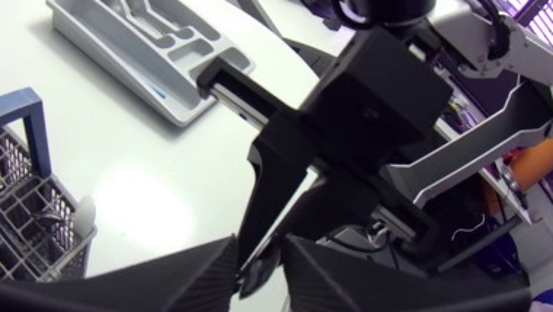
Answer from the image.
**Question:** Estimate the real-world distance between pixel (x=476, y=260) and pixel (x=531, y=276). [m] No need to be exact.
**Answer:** I'd say 1.4 m.

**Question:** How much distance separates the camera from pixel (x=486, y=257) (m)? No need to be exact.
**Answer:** Around 2.2 m.

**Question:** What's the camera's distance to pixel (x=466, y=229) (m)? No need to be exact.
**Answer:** 1.5 m.

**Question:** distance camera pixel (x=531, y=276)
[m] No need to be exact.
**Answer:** 2.7 m.

